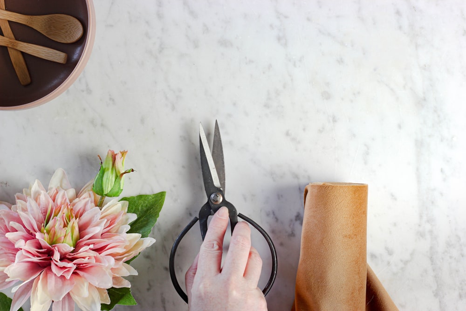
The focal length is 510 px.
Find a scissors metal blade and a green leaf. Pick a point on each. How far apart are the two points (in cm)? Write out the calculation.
Scissors metal blade: pixel (218, 156), depth ≈ 49.0 cm
Green leaf: pixel (145, 211), depth ≈ 49.4 cm
Gap in the image plane ≈ 9.0 cm
Depth gap = 49.4 - 49.0 = 0.4 cm
Straight-line distance = √(gap in the image plane² + depth gap²) = √(9.0² + 0.4²) = 9.0 cm
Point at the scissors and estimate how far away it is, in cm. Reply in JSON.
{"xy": [215, 203], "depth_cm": 47.5}
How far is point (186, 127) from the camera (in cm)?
51.1
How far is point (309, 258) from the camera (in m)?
0.47
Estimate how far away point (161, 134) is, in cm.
51.2
